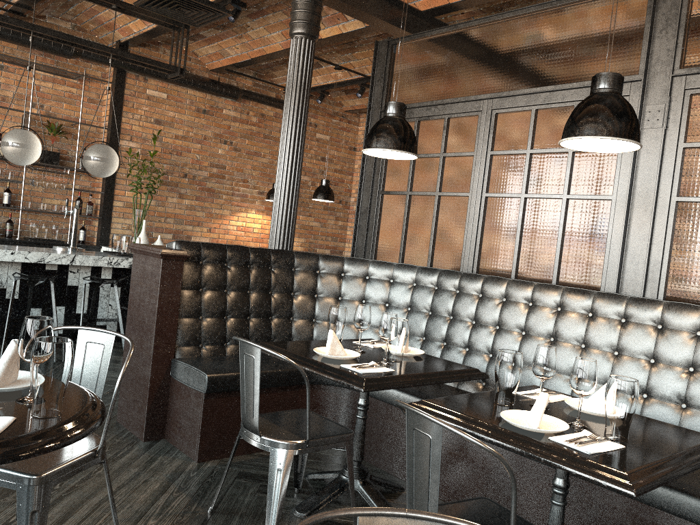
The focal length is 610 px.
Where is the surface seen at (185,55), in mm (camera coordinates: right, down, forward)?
(-1764, -2218, 6503)

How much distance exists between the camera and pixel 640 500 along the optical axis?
2.46 meters

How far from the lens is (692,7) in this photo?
3.41 metres

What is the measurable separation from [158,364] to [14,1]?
5.24 meters

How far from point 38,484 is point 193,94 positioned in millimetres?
7245

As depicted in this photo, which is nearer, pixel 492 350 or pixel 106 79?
pixel 492 350

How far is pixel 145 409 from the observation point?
11.8ft

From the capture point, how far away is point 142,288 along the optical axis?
373cm

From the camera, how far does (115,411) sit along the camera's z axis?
162 inches

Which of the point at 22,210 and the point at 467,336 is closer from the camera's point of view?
the point at 467,336

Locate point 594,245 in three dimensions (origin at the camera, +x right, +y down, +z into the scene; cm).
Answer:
(151, -10, 375)

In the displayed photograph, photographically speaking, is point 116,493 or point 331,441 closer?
point 331,441

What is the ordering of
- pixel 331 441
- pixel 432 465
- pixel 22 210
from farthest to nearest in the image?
pixel 22 210
pixel 331 441
pixel 432 465

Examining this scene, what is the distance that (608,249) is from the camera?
3.67 m

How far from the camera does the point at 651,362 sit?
9.79 ft

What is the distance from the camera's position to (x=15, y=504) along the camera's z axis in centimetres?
267

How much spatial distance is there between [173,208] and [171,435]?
5309 mm

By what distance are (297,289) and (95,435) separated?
2.08 meters

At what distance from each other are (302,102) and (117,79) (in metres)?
4.06

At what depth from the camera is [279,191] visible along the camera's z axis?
4.79m

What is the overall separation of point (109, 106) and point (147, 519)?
645cm

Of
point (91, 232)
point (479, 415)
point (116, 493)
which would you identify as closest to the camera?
point (479, 415)

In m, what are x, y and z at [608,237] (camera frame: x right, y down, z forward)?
(1.56, -0.15, 3.67)
